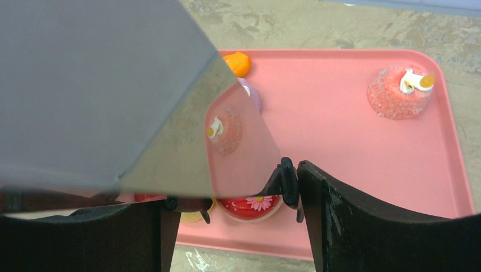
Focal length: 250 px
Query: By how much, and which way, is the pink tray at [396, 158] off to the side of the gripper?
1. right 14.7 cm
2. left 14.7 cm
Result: 1
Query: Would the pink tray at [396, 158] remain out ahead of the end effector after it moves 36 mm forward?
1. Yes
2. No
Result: 1
